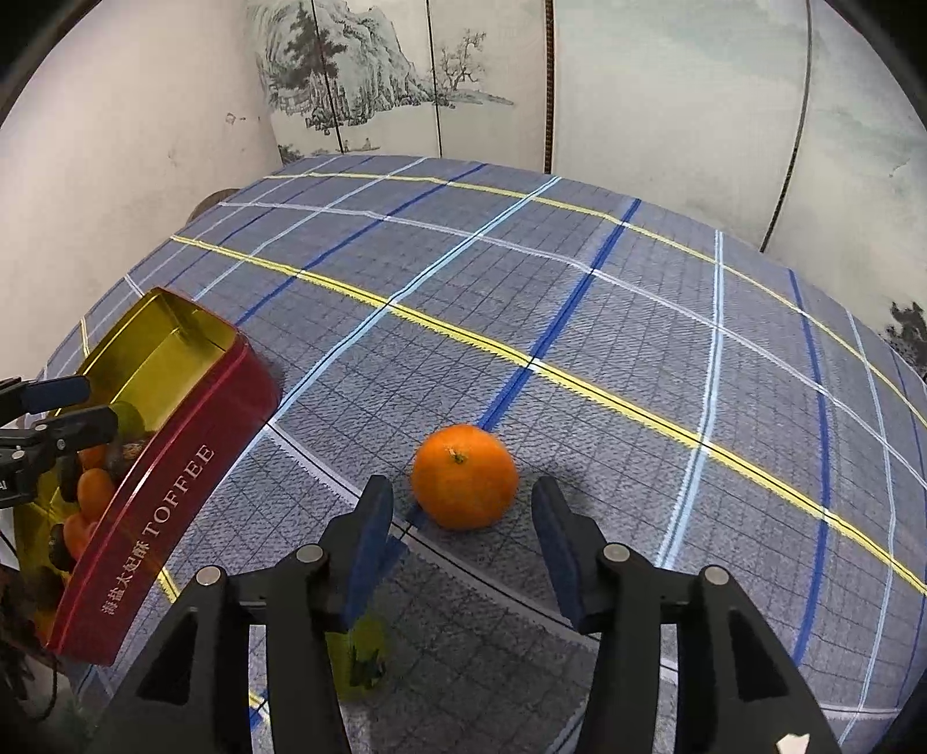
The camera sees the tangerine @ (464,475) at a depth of twelve centimetres.
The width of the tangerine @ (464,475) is four centimetres.
